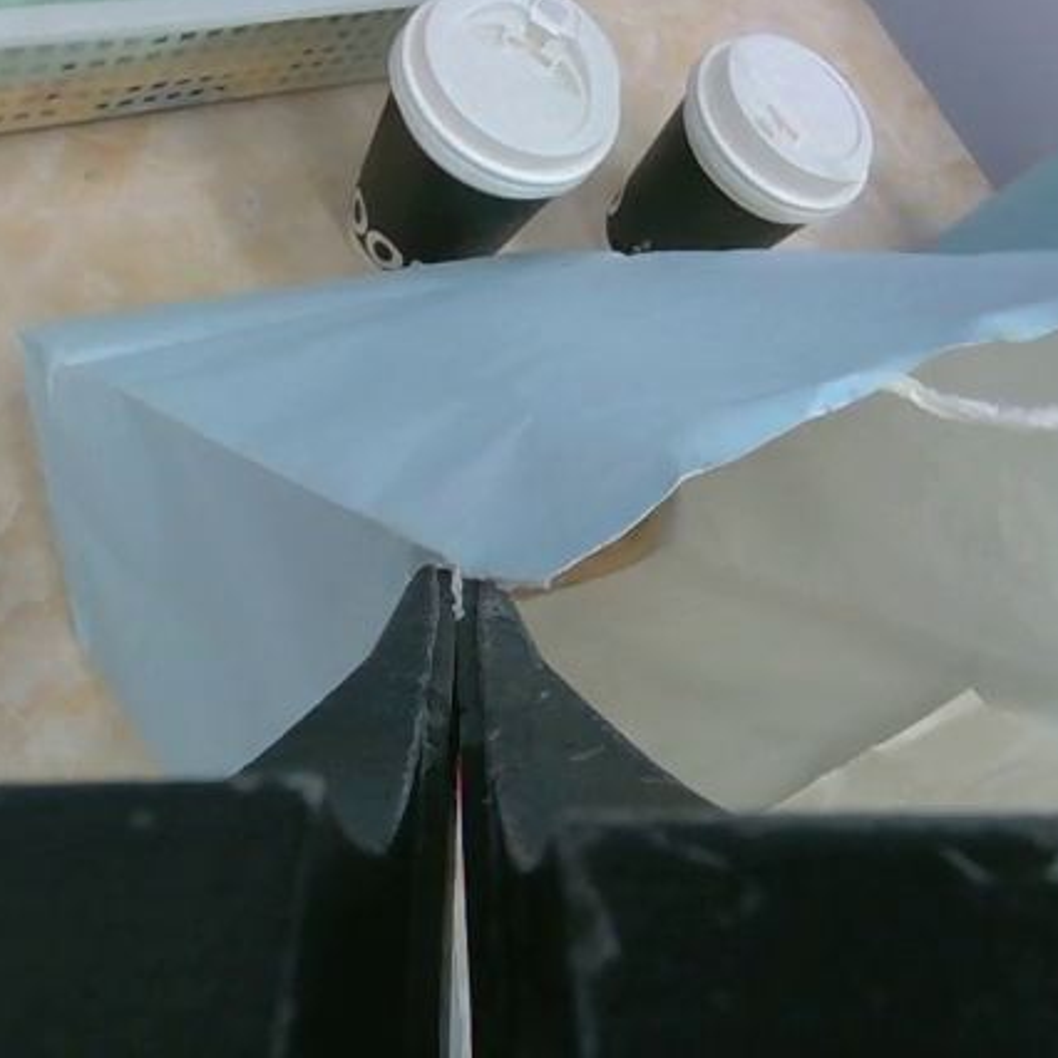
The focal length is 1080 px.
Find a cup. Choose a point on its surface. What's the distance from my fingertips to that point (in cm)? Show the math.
Where the fingertips would meet: pixel (459, 602), depth ≈ 14.9 cm
Cup: pixel (497, 127), depth ≈ 37.9 cm
Ahead = object depth - fingertip depth = 37.9 - 14.9 = 23.0 cm
Right of the fingertips ≈ 1.4 cm
Down from the fingertips ≈ -13.8 cm
Distance = √(ahead² + right² + down²) = √(23.0² + 1.4² + (-13.8)²) = 26.9 cm
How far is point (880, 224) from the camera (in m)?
0.64
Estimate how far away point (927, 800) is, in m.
0.26
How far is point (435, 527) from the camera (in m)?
0.15
